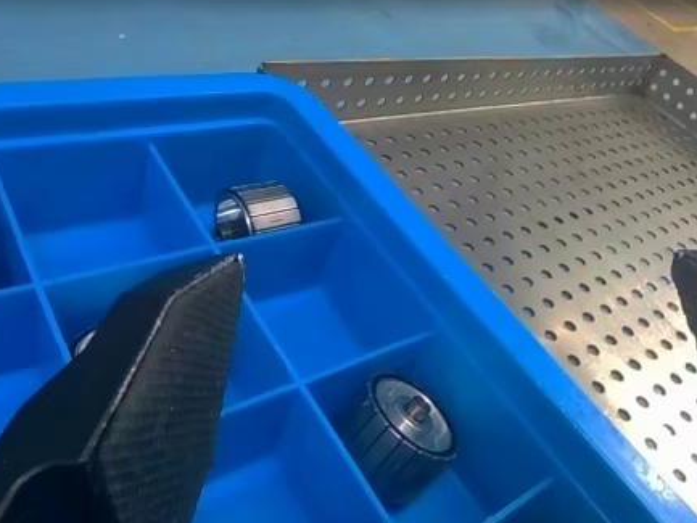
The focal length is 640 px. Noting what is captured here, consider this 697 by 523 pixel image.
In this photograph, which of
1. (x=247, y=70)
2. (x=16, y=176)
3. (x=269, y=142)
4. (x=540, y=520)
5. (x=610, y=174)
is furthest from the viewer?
(x=610, y=174)

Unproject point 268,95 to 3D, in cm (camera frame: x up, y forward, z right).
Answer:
(6.6, 25.0, -3.2)

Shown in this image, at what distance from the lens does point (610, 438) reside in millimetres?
176

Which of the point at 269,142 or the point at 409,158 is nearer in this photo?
the point at 269,142

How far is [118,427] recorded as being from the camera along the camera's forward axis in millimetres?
66

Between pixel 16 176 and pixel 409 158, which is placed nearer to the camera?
pixel 16 176

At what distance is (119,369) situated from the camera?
71mm

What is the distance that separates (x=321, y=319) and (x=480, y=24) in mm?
388

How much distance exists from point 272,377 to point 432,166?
7.58 inches

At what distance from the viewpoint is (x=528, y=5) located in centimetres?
61.3

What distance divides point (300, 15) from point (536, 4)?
0.317 metres

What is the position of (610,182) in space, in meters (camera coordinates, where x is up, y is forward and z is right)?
(0.051, 0.398, 0.170)

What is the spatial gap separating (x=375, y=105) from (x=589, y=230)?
0.464 feet

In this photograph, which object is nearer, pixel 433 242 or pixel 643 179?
pixel 433 242

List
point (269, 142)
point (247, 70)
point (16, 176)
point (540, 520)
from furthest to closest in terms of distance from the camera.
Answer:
point (247, 70), point (269, 142), point (16, 176), point (540, 520)

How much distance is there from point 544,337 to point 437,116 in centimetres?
17.0

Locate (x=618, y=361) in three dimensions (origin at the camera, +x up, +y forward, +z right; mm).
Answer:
(-45, 280, 121)

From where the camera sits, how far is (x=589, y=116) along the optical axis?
0.467 metres

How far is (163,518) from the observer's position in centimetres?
7.5

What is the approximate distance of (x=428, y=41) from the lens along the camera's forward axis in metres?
0.468

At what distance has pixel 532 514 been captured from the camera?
0.187m

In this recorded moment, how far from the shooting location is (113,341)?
77 millimetres

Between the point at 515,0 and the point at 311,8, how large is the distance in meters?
0.273
